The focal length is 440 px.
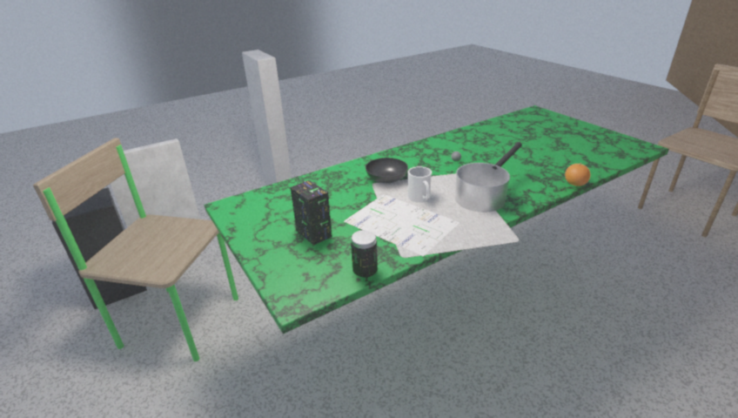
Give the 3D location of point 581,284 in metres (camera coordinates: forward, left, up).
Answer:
(2.260, -1.093, -0.387)

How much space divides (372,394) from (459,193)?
894mm

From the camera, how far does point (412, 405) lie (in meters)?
1.71

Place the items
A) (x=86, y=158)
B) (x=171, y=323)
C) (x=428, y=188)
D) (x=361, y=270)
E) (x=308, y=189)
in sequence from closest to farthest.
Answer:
(x=361, y=270) < (x=308, y=189) < (x=428, y=188) < (x=86, y=158) < (x=171, y=323)

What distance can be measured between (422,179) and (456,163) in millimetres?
347

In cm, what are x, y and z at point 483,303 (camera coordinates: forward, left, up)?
(216.4, -56.3, -46.4)

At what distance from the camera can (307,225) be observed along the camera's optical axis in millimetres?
1277

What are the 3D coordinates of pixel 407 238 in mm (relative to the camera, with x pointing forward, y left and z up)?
(1310, -115, -87)

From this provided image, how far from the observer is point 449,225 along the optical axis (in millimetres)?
1362

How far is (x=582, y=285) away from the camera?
7.396 ft

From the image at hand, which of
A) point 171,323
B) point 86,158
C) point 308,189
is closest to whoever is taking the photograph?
point 308,189

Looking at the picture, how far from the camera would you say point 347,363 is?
188.4 cm

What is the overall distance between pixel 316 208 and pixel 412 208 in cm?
35.9

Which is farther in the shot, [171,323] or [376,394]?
[171,323]

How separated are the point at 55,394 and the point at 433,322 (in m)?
1.62

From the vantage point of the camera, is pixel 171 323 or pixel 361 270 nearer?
pixel 361 270

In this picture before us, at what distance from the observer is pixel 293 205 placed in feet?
4.28

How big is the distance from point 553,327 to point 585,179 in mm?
830

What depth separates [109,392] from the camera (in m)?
1.80

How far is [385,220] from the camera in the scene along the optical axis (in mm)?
1393

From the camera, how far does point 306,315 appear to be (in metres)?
1.06

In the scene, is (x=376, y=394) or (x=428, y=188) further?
(x=376, y=394)

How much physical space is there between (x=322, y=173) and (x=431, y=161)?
1.421ft
